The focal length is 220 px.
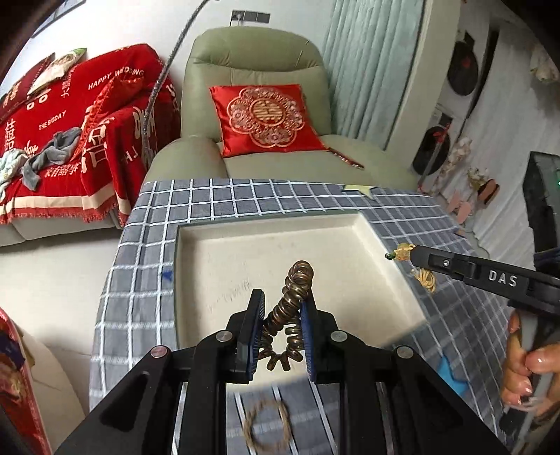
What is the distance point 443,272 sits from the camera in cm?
13.7

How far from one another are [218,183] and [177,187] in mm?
81

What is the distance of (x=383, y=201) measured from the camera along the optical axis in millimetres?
457

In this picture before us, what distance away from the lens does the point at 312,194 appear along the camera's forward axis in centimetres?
42.6

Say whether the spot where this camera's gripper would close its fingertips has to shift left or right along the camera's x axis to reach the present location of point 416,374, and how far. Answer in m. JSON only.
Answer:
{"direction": "right", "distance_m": 0.042}

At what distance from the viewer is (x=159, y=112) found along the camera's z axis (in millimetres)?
859

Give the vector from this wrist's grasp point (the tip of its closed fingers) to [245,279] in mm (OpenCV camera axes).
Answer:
(-46, 15, 132)

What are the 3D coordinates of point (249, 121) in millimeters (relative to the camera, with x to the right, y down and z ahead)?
(-122, -439, 715)

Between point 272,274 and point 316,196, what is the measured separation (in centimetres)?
21.3

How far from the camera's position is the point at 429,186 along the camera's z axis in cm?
169.9

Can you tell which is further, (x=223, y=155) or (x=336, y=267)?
(x=223, y=155)

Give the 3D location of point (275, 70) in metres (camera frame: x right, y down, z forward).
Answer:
(-0.034, -0.840, 0.838)

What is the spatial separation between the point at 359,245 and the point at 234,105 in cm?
72.5

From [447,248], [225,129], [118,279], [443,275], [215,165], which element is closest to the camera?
[118,279]

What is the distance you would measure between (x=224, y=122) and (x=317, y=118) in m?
0.507

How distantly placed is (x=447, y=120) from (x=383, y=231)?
164.7 cm

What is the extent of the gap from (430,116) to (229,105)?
3.525 ft

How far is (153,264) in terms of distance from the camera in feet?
0.839

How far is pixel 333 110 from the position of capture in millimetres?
1133

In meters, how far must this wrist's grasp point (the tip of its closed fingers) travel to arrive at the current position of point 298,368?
0.123

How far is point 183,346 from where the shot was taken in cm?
17.6

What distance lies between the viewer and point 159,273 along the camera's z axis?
249mm

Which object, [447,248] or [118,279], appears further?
[447,248]

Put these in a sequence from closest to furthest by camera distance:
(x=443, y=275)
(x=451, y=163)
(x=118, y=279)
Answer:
(x=118, y=279)
(x=443, y=275)
(x=451, y=163)

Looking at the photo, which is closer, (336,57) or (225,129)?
(225,129)

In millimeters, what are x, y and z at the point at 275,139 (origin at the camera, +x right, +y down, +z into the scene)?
(-27, -373, 745)

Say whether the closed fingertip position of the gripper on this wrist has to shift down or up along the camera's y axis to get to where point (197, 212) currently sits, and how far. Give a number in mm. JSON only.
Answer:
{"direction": "up", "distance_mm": 79}
